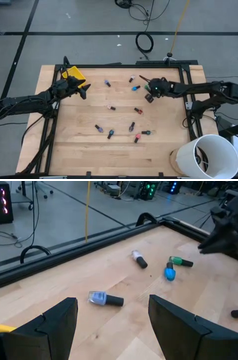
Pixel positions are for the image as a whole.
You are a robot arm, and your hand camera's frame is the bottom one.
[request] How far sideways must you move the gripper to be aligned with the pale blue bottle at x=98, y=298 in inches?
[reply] left: 0.3 inches
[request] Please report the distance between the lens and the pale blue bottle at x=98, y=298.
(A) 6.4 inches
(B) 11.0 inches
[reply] (B) 11.0 inches
